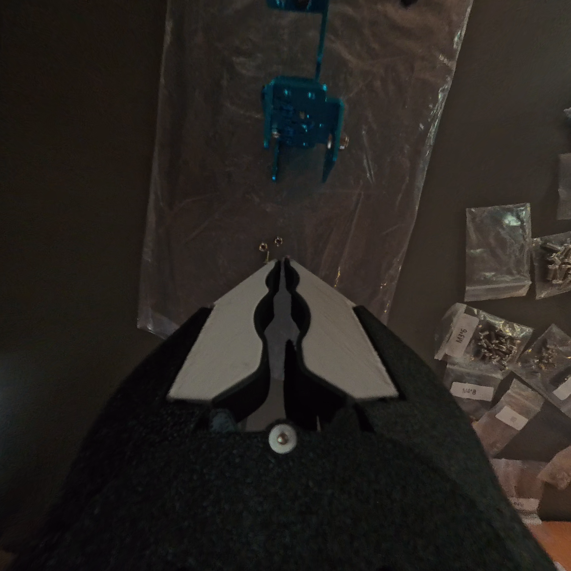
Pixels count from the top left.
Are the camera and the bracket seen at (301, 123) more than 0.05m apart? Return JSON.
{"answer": true}
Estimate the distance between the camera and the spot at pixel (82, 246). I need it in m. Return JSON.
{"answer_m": 0.168}
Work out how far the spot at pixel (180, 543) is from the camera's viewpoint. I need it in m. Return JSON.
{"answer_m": 0.038}
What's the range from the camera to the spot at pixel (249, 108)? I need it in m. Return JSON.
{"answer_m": 0.151}
